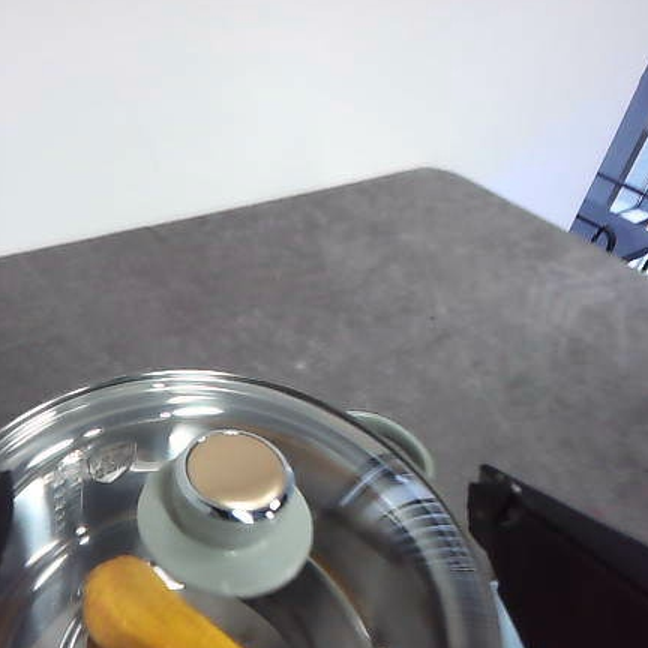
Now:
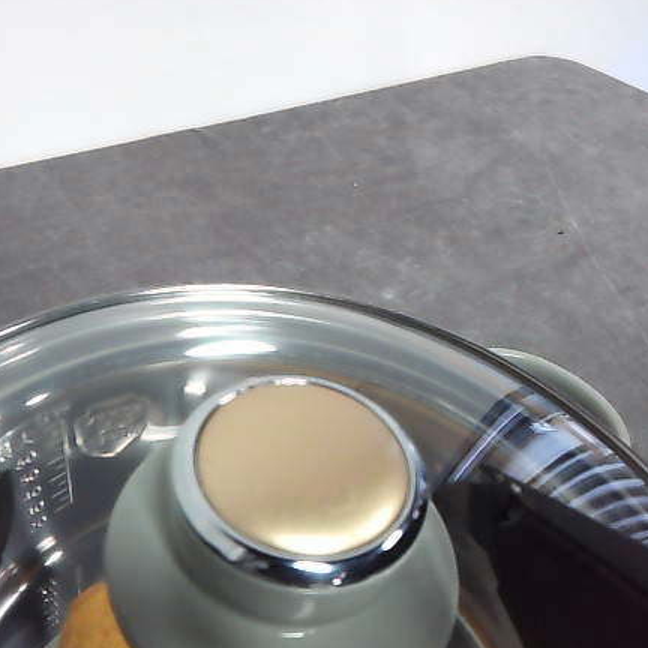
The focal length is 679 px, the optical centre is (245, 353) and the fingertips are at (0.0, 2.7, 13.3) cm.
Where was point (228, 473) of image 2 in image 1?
[202, 476]
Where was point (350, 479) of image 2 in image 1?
[258, 479]
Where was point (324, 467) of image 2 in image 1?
[246, 473]
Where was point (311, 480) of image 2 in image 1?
[240, 479]
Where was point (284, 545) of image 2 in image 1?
[228, 505]
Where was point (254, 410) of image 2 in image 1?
[213, 447]
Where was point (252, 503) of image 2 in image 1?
[213, 489]
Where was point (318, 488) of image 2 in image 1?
[243, 483]
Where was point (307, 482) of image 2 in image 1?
[238, 480]
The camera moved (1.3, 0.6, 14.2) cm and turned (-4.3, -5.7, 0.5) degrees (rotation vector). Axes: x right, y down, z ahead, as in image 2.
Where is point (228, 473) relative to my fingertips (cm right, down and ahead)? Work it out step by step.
Same point in image 1: (202, 476)
Lens distortion: small
Corrected for the turn = (202, 476) rotated by (4.3, 5.7, -0.5) degrees = (271, 424)
Shift in y = 424 − 473 = -49 px
Pixels from centre = 424 − 353 = 71 px
Depth = (focal length × move down − pixels from centre × move ahead) / shift = (679 × 0.6 − 71 × 14.2) / (-49) = (407.4 − 1008.2) / (-49) = -600.8 / (-49) = 12.3 cm
Right of the camera = (x − centre x) × depth / focal length = (228 − 245) × 12.3 / 679 = -0.3 cm
Down from the camera = (y − centre y) × depth / focal length = (473 − 353) × 12.3 / 679 = 2.2 cm
Offset = (right, down, depth) − fingertips = (-0.3, 2.2, 12.3) − (0.0, 2.7, 13.3) = (-0.3, -0.5, -1.0) cm
Between the fingers? yes
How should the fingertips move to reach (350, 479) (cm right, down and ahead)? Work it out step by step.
Same point in image 1: (258, 479)
Lens distortion: small
Corrected for the turn = (258, 479) rotated by (4.3, 5.7, -0.5) degrees = (326, 427)
Shift in y = 427 − 479 = -52 px
Pixels from centre = 427 − 353 = 74 px
Depth = (focal length × move down − pixels from centre × move ahead) / shift = (679 × 0.6 − 74 × 14.2) / (-52) = (407.4 − 1050.8) / (-52) = -643.4 / (-52) = 12.4 cm
Right of the camera = (x − centre x) × depth / focal length = (350 − 245) × 12.4 / 679 = 1.9 cm
Down from the camera = (y − centre y) × depth / focal length = (479 − 353) × 12.4 / 679 = 2.3 cm
Offset = (right, down, depth) − fingertips = (1.9, 2.3, 12.4) − (0.0, 2.7, 13.3) = (1.9, -0.4, -0.9) cm
Between the fingers? yes
